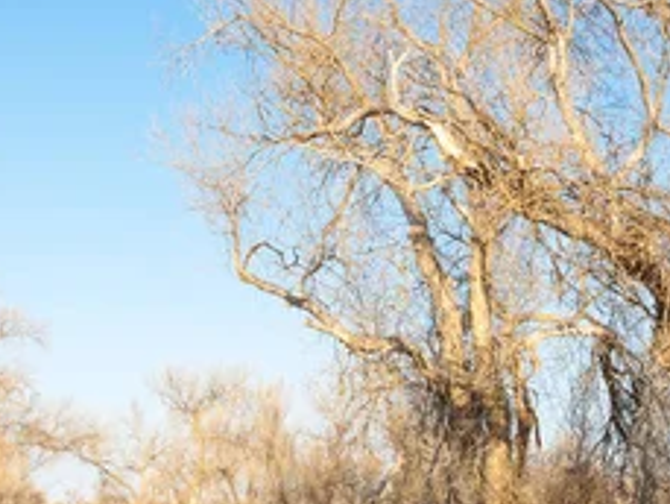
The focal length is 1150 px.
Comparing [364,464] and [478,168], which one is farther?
[364,464]

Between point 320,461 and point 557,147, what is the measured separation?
12.4m

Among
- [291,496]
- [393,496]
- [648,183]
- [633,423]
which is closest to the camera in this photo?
[648,183]

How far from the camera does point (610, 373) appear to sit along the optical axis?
11902 millimetres

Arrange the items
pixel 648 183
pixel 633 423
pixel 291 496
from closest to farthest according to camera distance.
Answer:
1. pixel 648 183
2. pixel 633 423
3. pixel 291 496

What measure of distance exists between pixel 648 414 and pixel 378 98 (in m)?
4.50

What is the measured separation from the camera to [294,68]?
13181mm

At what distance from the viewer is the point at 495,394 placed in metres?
12.6

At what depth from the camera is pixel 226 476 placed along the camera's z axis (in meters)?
29.1

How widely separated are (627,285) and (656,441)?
2.46 meters

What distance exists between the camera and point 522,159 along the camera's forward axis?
10.4 metres

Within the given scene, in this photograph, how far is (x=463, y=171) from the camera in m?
11.6

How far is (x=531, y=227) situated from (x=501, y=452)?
10.3 ft

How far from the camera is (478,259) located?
1270cm

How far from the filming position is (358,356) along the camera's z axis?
13.2 meters

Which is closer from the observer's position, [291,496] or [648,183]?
[648,183]

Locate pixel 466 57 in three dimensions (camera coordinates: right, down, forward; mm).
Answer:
(1461, -2148, 12622)

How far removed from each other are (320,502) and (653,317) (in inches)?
488

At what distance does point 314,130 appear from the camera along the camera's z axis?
1240cm

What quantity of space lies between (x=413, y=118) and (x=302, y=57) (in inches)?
86.5

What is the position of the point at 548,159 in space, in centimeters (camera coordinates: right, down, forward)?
(195, -84, 1040)

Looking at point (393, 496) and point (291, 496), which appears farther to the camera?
point (291, 496)

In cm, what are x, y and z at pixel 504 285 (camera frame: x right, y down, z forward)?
(178, 35, 1199)
